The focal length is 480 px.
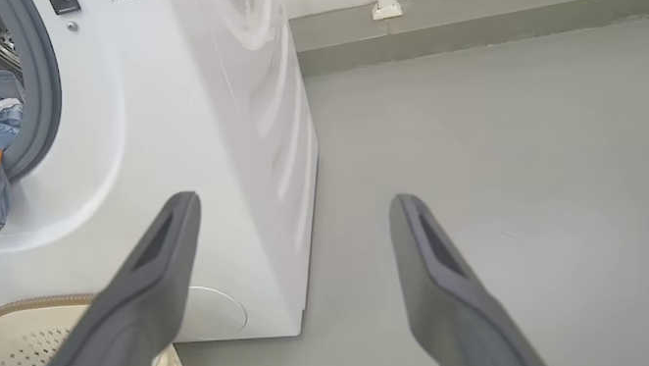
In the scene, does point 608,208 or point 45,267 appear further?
point 608,208

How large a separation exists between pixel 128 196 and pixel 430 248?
17.27 inches

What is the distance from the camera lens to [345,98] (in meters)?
1.129

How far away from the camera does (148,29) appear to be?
367 mm

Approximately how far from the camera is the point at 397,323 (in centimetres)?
63.7

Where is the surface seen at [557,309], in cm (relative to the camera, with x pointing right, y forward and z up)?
(27.9, 61.0, -15.2)

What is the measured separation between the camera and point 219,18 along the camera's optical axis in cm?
44.8

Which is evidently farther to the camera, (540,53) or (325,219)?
(540,53)

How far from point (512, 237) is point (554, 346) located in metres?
0.174

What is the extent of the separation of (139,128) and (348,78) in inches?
32.91

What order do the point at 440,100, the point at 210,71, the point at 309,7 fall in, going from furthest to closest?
1. the point at 309,7
2. the point at 440,100
3. the point at 210,71

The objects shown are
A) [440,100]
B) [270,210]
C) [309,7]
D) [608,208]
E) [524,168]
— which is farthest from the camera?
[309,7]

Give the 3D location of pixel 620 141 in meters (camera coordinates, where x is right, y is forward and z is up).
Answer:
(0.478, 0.822, 0.068)

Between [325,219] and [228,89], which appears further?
[325,219]

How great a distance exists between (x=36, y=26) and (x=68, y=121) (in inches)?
3.70

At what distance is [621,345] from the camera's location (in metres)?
0.563

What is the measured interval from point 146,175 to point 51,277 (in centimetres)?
22.6

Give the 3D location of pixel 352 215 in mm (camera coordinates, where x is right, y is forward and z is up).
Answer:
(44, 813, -54)

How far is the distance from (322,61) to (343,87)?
0.385 feet

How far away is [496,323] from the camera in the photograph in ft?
0.262

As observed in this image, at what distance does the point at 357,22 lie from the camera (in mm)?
1285

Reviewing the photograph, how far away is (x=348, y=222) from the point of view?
804 mm

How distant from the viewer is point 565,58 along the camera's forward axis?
3.488 feet
